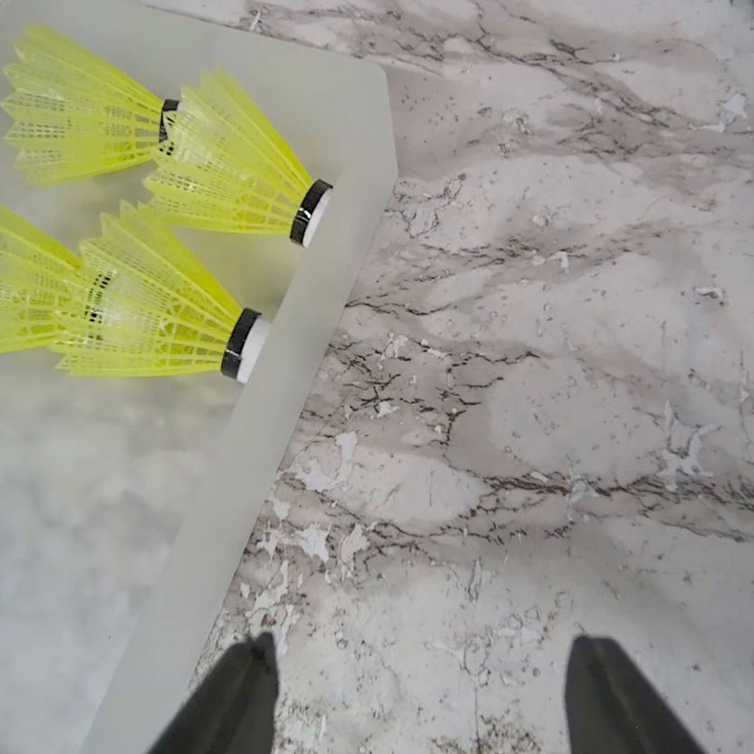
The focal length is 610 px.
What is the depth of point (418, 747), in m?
0.20
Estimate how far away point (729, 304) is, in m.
0.25
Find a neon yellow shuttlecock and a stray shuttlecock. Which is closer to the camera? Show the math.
Neon yellow shuttlecock: pixel (86, 122), depth ≈ 24.8 cm
Stray shuttlecock: pixel (154, 319), depth ≈ 21.2 cm
Compare the depths: 21.2 < 24.8
Closer: stray shuttlecock
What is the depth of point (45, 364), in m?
0.26
